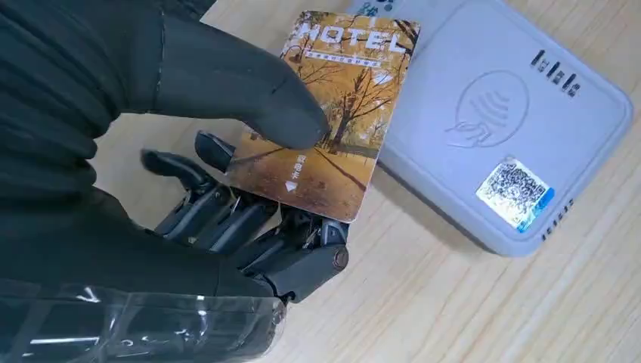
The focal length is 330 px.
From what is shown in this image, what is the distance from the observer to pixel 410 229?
0.470ft

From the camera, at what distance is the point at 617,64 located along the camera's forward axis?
14.9 centimetres

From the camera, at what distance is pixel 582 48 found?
15.0 centimetres

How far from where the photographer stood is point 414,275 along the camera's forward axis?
0.142m

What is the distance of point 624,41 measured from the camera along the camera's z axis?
0.491 ft

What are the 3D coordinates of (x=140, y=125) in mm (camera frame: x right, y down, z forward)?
(-90, -29, 162)

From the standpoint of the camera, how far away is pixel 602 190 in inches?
5.57

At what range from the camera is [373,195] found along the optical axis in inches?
5.68

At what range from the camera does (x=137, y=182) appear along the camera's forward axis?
0.161m

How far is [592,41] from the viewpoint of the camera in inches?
5.90
